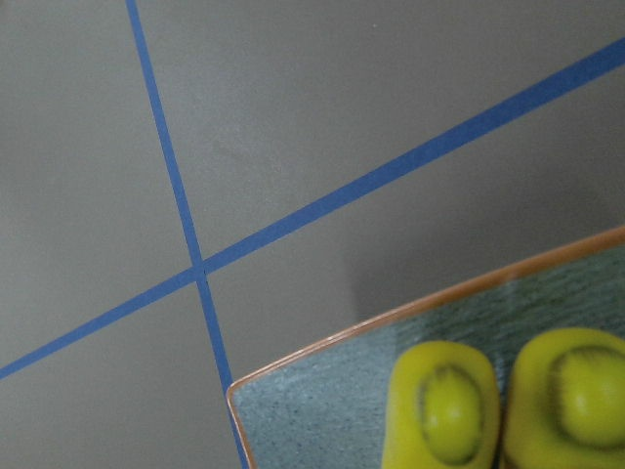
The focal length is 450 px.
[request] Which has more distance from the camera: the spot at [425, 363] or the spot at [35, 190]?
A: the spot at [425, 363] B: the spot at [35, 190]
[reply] B
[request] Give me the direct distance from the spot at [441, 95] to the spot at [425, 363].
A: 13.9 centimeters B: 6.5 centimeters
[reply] A
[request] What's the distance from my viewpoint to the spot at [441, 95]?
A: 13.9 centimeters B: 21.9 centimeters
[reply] B
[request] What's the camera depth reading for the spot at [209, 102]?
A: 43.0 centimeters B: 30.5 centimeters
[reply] B
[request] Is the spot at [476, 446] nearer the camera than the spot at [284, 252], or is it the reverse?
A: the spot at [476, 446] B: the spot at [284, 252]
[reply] A
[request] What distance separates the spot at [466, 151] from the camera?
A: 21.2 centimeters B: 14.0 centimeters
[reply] A
